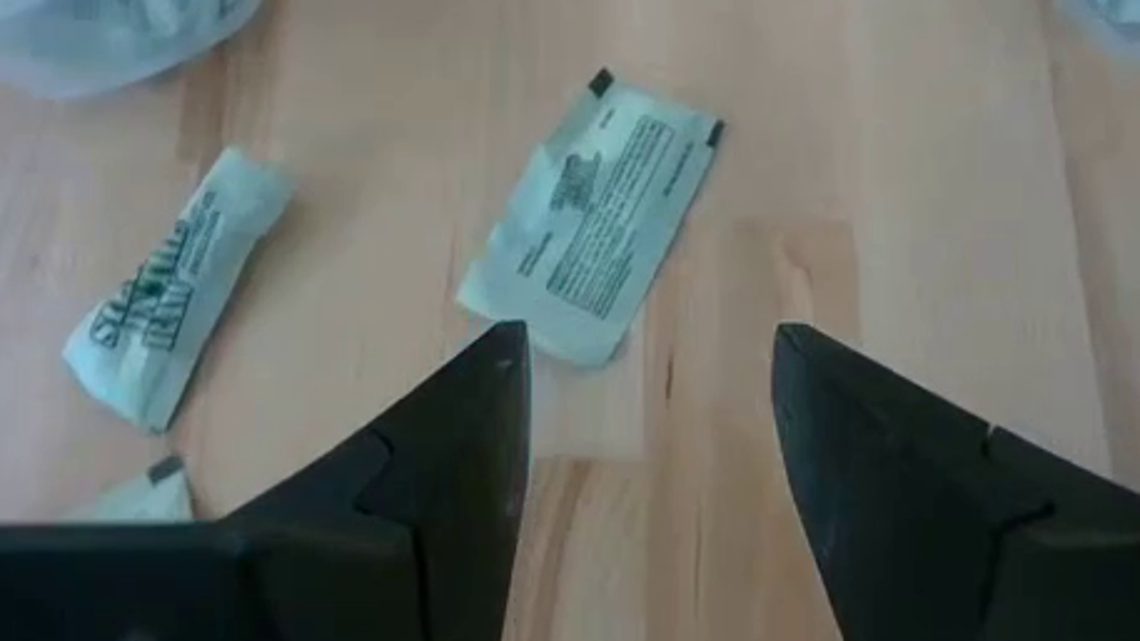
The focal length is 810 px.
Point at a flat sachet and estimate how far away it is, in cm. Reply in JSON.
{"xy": [597, 215], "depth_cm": 17.0}
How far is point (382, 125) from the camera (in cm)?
18.5
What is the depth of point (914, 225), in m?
0.166
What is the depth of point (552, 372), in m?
0.165
